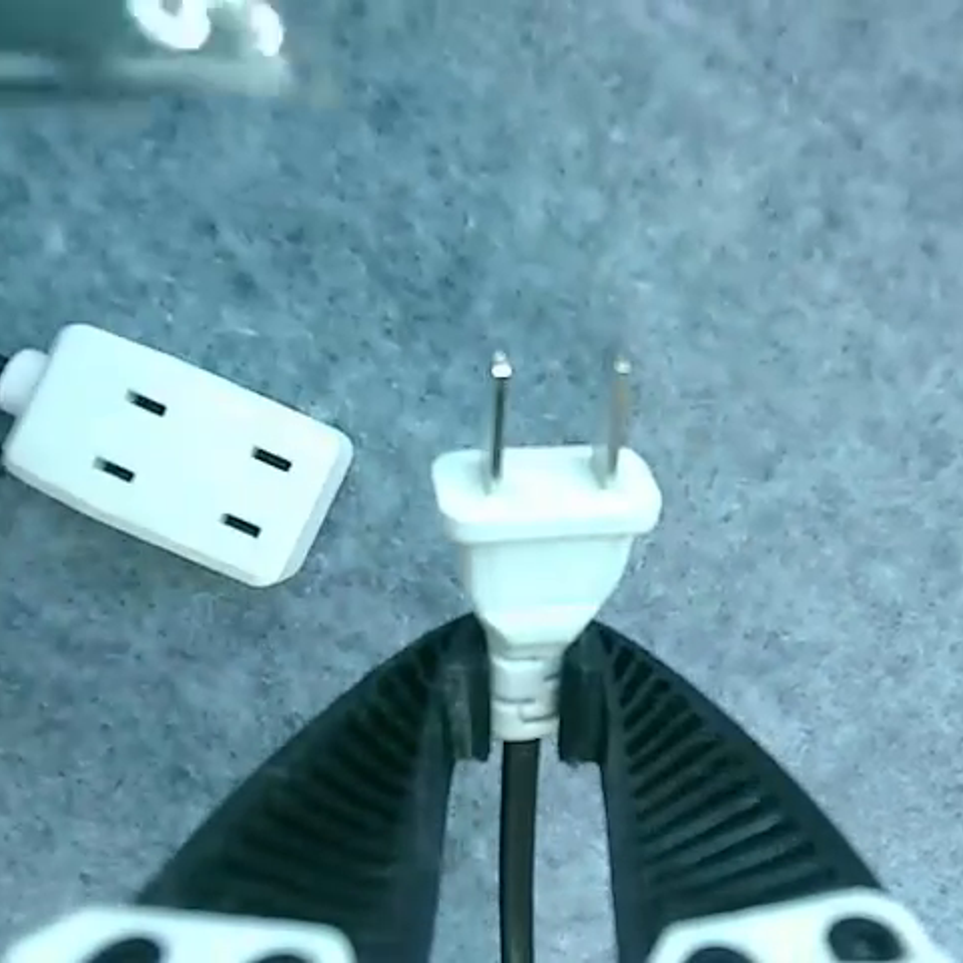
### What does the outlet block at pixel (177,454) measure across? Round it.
0.03 m

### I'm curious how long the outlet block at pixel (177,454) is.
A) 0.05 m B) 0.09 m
A)

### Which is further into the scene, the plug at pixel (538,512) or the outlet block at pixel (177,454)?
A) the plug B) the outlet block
B)

